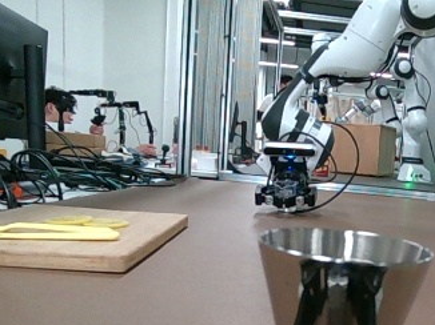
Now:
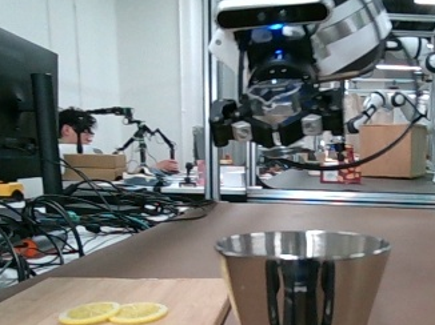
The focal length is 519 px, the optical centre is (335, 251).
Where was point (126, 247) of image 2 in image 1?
[100, 196]
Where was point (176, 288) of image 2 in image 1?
[138, 215]
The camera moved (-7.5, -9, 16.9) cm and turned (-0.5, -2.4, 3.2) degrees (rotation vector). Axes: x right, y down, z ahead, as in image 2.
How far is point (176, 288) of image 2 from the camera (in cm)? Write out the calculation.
Match in image 1: (138, 215)
Lens distortion: small
With the camera's turn undone = (138, 215) rotated by (0.5, 2.4, -3.2) degrees = (161, 221)
Parallax in y = 221 − 288 = -67 px
Pixels from centre = 221 − 251 = -30 px
Depth = (focal length × move down − pixels from centre × move ahead) / parallax = (519 × (-9) − (-30) × 16.9) / (-67) = (-4671 − (-507)) / (-67) = -4164 / (-67) = 62.1 cm
